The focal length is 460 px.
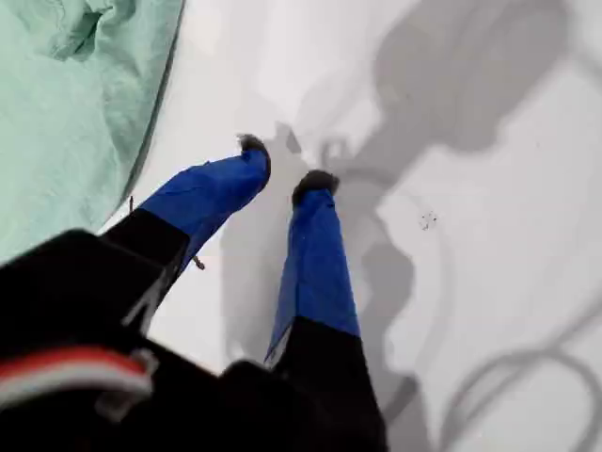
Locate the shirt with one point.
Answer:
(76,114)

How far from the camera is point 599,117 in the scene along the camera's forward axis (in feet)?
0.42
